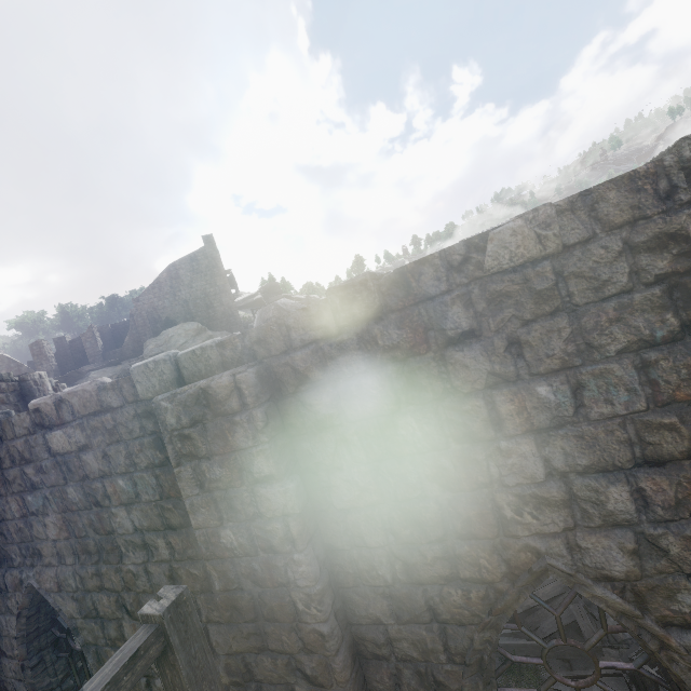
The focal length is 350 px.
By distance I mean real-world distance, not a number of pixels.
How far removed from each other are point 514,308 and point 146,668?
384 cm

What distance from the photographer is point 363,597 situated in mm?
3514

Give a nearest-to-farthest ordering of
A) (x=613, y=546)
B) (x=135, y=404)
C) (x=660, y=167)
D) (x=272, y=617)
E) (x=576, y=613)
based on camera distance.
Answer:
(x=660, y=167), (x=613, y=546), (x=272, y=617), (x=135, y=404), (x=576, y=613)

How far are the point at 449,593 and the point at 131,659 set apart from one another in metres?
2.59

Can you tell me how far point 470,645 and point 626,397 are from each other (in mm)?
2620

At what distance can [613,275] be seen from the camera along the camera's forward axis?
2.36 metres

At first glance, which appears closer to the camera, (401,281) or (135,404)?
(401,281)

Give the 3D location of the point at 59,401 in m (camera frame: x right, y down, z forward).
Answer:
(-3.85, 0.75, 4.66)

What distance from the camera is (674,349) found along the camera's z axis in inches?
90.9

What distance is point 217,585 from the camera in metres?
3.69

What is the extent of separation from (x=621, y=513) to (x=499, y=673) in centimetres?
228

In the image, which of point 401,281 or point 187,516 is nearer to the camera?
point 401,281

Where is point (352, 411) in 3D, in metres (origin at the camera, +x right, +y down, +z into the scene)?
(0.06, 0.61, 3.19)

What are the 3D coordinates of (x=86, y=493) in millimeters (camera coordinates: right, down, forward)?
(-3581, 2056, 4785)

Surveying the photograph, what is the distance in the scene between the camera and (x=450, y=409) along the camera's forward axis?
2877 mm

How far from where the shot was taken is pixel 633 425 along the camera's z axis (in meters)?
2.46

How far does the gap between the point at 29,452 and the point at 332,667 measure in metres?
5.08

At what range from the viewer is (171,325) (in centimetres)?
4750

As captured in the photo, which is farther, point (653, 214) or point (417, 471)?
point (417, 471)

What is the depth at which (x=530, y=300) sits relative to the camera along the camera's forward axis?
2551 mm

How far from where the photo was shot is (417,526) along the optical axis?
3.18m

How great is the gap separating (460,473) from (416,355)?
1081 mm

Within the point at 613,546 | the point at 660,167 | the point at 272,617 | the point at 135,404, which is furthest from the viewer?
the point at 135,404
